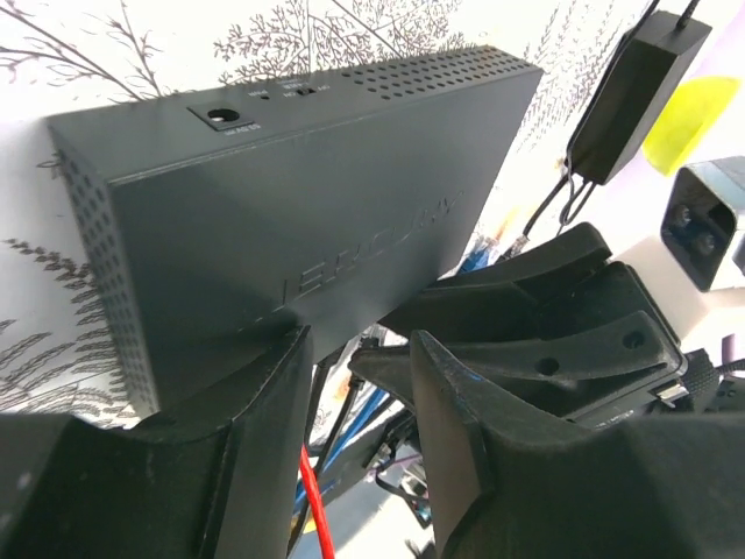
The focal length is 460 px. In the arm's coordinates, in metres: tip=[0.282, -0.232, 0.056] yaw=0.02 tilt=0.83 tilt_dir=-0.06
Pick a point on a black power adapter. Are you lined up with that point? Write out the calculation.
Black power adapter: pixel (647, 70)
Spot straight below the gripper: (326, 312)
Offset right in the picture: about 0.275 m
Offset up in the picture: about -0.019 m (as if seen from straight overhead; perspective puts the point's pixel above the landing spot)
Picture right, in the arm's axes = (cos(yaw), sin(yaw)) = (cos(0.02), sin(0.02)) = (1.000, 0.020)
Picture up, in the arm's axes = (-sin(yaw), cos(yaw)) = (-0.020, 1.000)
Move = offset right * picture right + offset up * picture up = 0.275 * (1.000, 0.020) + (-0.019) * (-0.020, 1.000) = (0.275, -0.013) m
Goal = tip + move = (0.282, -0.232) + (0.275, -0.013) = (0.557, -0.245) m
Length of the move = sqrt(0.275^2 + (-0.013)^2) = 0.275 m
Lined up (within 0.02 m)? 0.275 >= 0.02, so no
